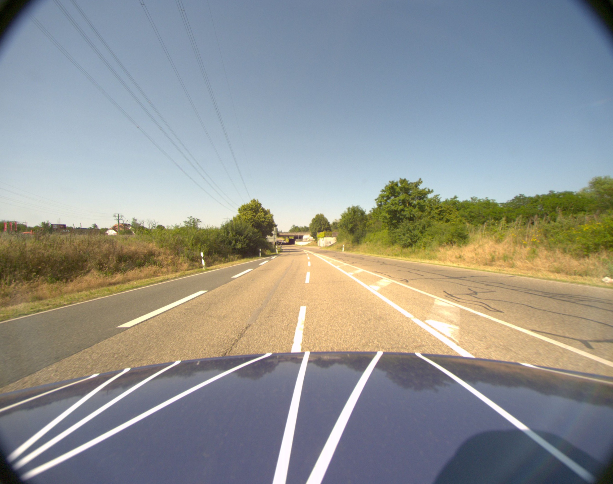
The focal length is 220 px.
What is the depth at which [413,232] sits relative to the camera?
21.2 meters

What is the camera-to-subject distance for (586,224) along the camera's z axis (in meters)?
10.8

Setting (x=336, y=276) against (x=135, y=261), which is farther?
(x=135, y=261)

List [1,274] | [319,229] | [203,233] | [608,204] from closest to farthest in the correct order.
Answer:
[1,274], [203,233], [608,204], [319,229]

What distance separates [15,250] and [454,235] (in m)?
25.0

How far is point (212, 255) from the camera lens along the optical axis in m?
19.7

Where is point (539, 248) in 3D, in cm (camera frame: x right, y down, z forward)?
(1193, 23, 1106)

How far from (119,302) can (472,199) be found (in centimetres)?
6402

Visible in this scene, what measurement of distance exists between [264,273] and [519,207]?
5455cm

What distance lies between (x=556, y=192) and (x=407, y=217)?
32.5 m

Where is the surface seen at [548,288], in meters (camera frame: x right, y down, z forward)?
(7.59, 1.40, 6.78)

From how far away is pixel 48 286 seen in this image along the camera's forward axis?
8.18 m

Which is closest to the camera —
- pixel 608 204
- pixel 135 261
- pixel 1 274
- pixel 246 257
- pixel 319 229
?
pixel 1 274

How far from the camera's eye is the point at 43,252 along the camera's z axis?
9031 mm

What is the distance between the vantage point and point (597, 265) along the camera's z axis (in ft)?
28.2

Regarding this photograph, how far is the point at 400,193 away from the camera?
2370 centimetres

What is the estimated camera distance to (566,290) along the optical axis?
6.54 m

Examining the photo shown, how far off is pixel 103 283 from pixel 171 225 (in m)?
10.6

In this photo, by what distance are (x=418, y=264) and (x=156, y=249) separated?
1801cm

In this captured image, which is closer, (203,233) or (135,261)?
(135,261)

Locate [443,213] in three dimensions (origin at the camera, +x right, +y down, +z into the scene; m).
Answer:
(25.17, -5.66, 39.83)

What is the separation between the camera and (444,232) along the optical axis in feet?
63.8

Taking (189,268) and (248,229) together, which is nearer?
(189,268)
